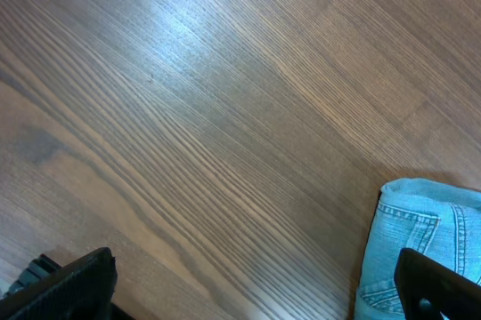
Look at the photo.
On which side of the gripper's jaws does the pocket at <404, 228> appear in the photo, left or right?
right
Would you say the gripper sits to the left of the denim at <466, 227>? Return a boolean.
true
